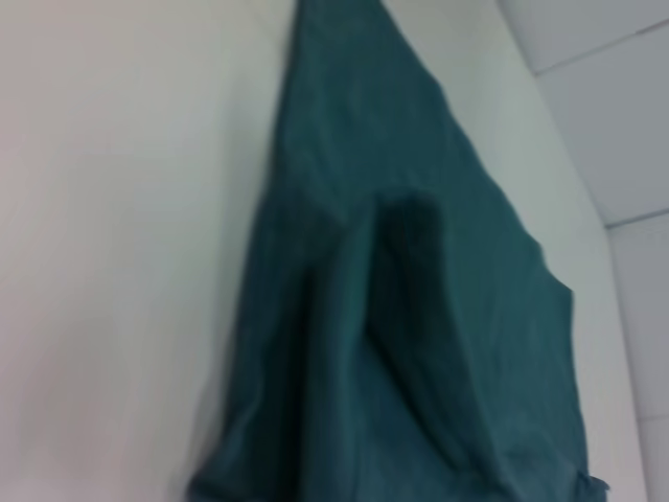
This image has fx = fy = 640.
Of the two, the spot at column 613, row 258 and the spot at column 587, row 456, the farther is the spot at column 613, row 258.
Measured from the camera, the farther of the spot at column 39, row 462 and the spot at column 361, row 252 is the spot at column 361, row 252.
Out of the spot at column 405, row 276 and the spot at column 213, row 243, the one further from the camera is the spot at column 405, row 276.
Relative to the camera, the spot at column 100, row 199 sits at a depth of 221 mm.
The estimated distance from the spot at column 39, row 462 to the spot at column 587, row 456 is 602 mm.
